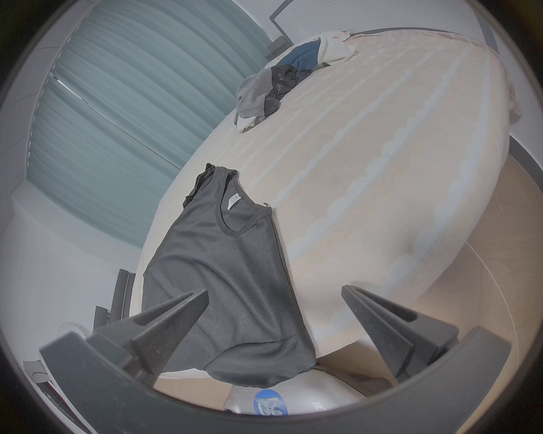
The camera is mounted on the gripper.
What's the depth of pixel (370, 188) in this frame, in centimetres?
12.0
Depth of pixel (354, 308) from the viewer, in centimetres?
7.3
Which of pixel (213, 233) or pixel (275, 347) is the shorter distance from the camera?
pixel (275, 347)
